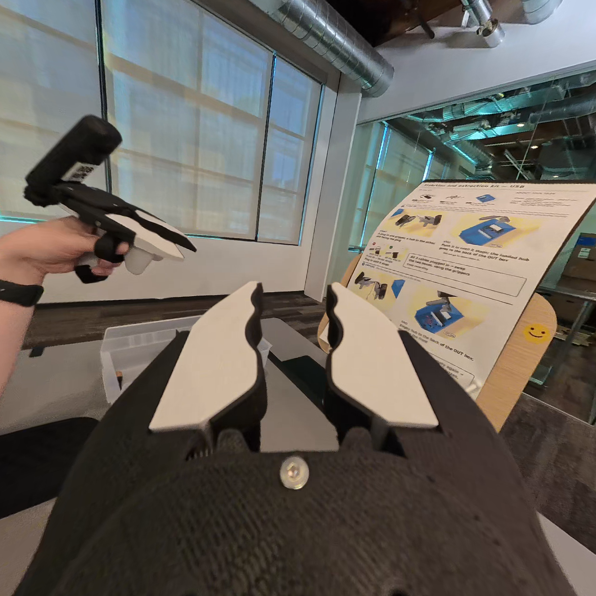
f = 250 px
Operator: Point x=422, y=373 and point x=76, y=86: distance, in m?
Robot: around 3.103 m
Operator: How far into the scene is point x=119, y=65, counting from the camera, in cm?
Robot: around 207.4 cm
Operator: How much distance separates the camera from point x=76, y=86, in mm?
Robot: around 1973 mm
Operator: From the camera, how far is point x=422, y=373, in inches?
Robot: around 3.0 in
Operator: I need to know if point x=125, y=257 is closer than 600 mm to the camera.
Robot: yep
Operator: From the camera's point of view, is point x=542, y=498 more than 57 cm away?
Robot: yep
